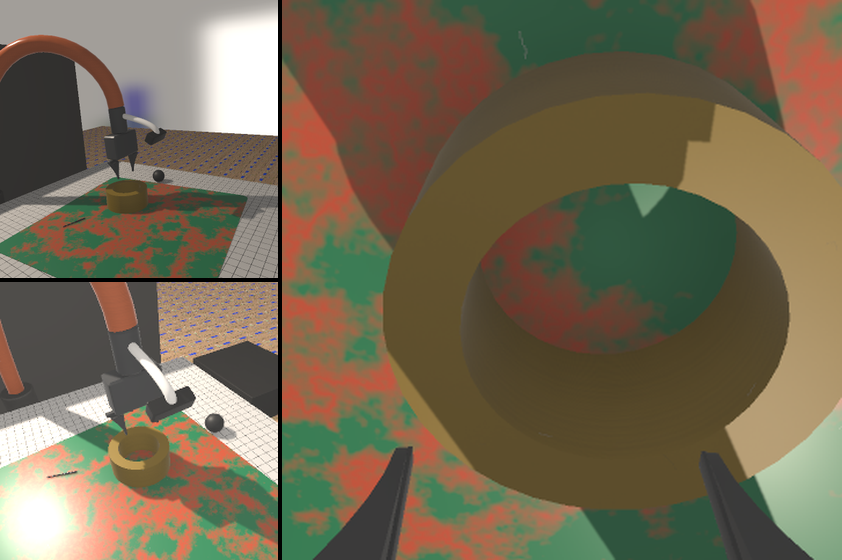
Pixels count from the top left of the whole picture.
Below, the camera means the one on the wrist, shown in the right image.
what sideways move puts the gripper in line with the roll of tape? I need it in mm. 37 millimeters to the right
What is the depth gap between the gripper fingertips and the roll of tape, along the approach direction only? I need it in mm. 51 millimeters
